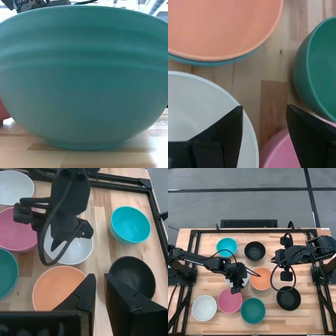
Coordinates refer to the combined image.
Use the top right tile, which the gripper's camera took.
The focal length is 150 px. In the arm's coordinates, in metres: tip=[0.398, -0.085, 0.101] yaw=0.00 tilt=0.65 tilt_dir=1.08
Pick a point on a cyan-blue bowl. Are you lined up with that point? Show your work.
Cyan-blue bowl: at (203, 63)
Going straight down, the gripper lands at: (232, 114)
Gap right in the image ≈ -0.044 m
Gap up in the image ≈ 0.041 m
Image right, in the arm's axes = (cos(yaw), sin(yaw)) = (cos(0.00), sin(0.00)) = (1.000, 0.000)
Image up, in the arm's axes = (-sin(yaw), cos(yaw)) = (0.000, 1.000)
Move = gap right × image right + gap up × image up = -0.044 × (1.000, 0.000) + 0.041 × (0.000, 1.000) = (-0.044, 0.041) m
New position = tip + move = (0.398, -0.085) + (-0.044, 0.041) = (0.354, -0.044) m
Distance to move = √((-0.044)² + 0.041²) = 0.060 m
Lined up (within 0.02 m)? 0.060 ≥ 0.02, so no
